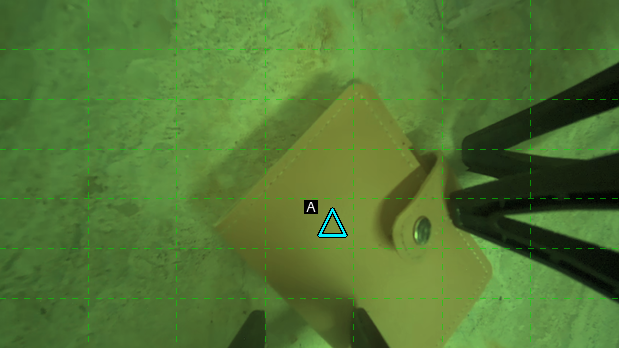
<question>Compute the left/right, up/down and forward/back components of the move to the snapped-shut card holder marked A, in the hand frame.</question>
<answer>right: 0.010 m, up: 0.032 m, forward: 0.015 m</answer>
